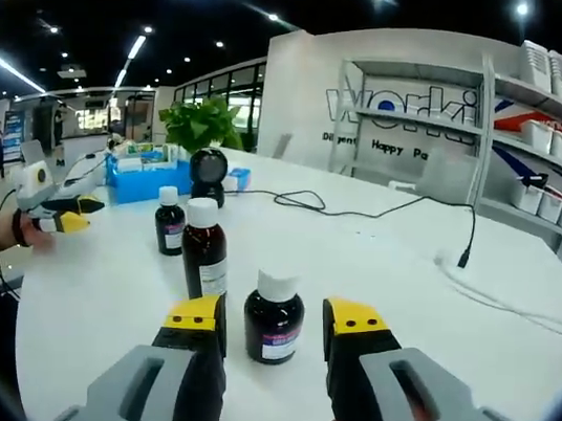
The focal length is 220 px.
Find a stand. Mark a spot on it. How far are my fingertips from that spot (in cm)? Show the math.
Where the fingertips would meet: at (300, 282), depth ≈ 12.8 cm
Stand: at (209, 176), depth ≈ 46.9 cm
Forward = object depth - fingertip depth = 46.9 - 12.8 = 34.1 cm
Right of the fingertips ≈ -17.1 cm
Down from the fingertips ≈ -9.1 cm
Total distance = √(forward² + right² + down²) = √(34.1² + (-17.1)² + (-9.1)²) = 39.2 cm
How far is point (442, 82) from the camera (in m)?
1.743
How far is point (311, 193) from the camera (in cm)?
70.2
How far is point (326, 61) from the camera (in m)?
2.753
